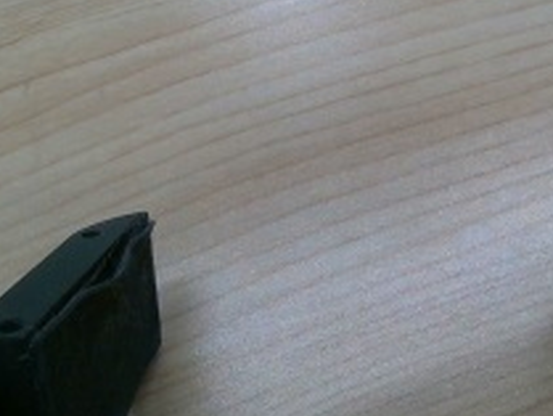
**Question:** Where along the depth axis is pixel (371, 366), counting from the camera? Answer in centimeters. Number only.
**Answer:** 10.0

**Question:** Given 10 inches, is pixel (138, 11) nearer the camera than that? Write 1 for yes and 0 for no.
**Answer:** 1

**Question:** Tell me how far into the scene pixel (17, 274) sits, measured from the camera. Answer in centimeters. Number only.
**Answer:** 11.5

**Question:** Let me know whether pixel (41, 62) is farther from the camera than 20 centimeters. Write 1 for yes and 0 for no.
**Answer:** 0

